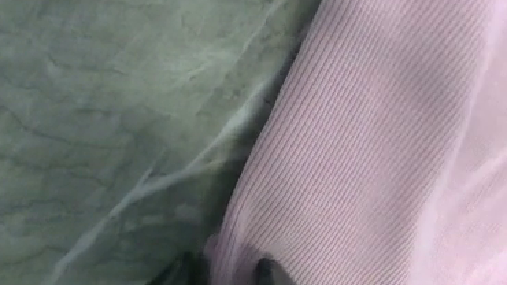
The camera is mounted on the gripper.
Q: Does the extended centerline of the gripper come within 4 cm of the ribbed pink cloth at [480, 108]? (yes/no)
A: No.
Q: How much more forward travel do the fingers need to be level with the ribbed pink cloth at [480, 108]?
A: About 4.1 cm.
